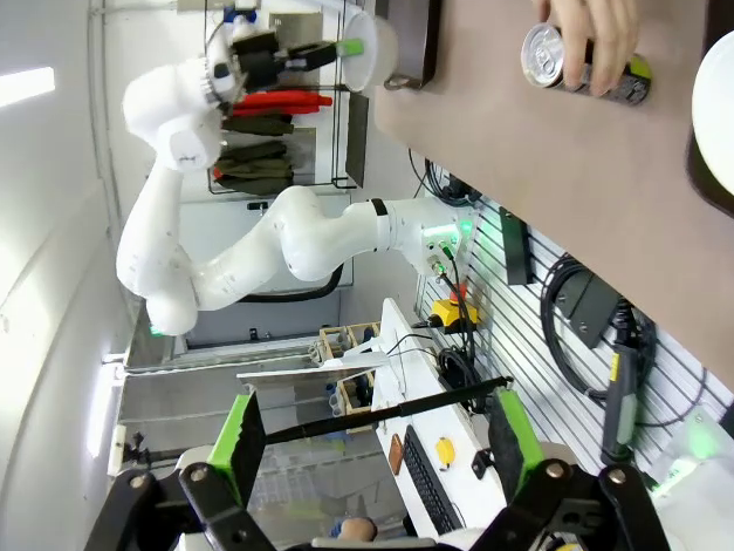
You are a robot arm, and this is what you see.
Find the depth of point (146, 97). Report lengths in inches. about 20 in
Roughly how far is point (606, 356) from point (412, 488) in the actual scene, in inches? about 37 in
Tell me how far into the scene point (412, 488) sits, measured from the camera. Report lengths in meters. about 1.26 m
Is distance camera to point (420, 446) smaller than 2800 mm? yes
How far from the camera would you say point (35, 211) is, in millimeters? about 2269 mm
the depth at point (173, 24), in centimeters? about 325 cm
